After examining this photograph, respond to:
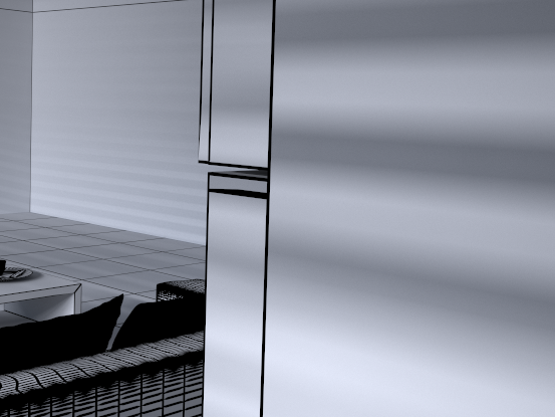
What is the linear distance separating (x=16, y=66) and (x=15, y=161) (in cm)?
104

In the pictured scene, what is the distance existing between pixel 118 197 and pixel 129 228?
1.13 ft

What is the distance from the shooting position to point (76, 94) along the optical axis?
9.35m

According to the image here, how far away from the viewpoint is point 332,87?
69cm

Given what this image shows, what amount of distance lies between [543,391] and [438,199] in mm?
148

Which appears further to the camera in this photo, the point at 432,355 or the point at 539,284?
the point at 432,355

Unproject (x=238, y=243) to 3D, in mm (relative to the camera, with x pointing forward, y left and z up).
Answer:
(1041, 45, -41)

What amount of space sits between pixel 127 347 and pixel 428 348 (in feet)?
6.98

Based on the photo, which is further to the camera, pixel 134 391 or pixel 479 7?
pixel 134 391

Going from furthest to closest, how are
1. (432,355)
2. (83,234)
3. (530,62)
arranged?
(83,234) → (432,355) → (530,62)

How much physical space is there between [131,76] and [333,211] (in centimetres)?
823

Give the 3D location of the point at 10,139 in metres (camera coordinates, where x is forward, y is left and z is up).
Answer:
(9.83, 2.92, 0.77)

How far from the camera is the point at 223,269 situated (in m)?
1.06

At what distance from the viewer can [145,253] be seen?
7.56 m

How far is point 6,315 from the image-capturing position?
470 cm

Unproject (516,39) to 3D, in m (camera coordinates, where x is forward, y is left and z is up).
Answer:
(0.57, -0.16, 0.11)

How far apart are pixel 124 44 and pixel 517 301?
8482 mm

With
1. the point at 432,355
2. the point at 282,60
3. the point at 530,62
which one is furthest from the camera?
the point at 282,60

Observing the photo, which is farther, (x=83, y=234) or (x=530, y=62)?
(x=83, y=234)

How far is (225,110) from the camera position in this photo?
104cm

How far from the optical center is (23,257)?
7215 mm

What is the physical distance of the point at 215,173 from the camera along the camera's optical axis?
41.8 inches

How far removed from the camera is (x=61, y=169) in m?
9.62
